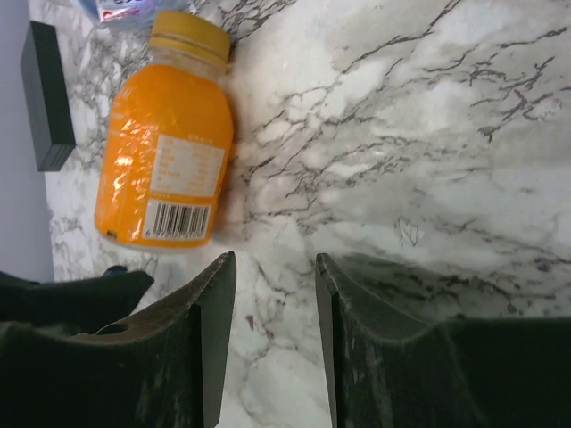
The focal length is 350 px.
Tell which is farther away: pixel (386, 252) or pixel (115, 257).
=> Pixel (115, 257)
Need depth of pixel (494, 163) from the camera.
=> 109 mm
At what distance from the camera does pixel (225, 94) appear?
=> 202 mm
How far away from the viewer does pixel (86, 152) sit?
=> 389 mm
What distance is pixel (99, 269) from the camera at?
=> 399 mm
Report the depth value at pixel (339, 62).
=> 146 mm
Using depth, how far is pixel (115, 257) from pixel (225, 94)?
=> 238 mm
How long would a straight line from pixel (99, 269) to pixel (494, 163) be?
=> 412 mm
